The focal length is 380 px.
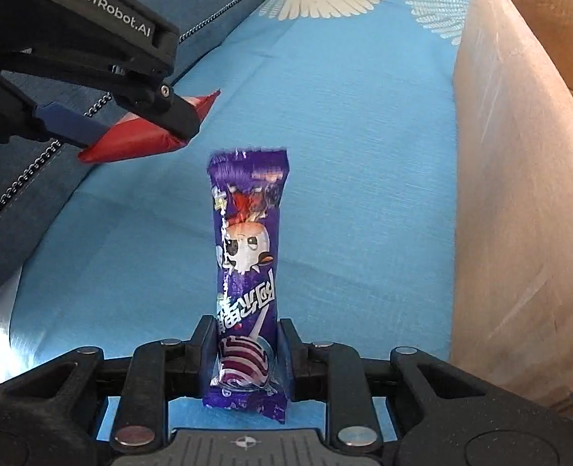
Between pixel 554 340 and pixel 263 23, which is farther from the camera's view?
pixel 263 23

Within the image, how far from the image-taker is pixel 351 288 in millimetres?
201

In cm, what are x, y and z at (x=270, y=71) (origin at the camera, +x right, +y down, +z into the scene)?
(-1.3, -15.6, 34.2)

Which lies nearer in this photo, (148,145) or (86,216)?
(148,145)

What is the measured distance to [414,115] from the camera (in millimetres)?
295

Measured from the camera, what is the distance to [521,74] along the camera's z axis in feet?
0.422

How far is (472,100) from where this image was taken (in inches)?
9.23

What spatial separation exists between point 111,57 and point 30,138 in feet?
0.330

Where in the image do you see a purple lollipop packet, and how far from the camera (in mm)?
(248, 268), 121 mm

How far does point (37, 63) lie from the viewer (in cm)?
10.0

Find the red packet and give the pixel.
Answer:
(150,133)

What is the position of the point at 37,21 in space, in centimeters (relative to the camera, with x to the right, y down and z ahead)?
(-7.0, -6.2, 7.9)

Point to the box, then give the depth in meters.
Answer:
(523,183), 0.122 meters

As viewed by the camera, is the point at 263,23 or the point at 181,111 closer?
the point at 181,111

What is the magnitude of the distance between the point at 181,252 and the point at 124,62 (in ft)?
0.424

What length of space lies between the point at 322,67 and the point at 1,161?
290 millimetres

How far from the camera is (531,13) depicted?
0.251 meters

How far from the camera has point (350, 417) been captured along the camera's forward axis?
64mm

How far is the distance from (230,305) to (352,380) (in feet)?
0.180

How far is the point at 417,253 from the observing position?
214mm
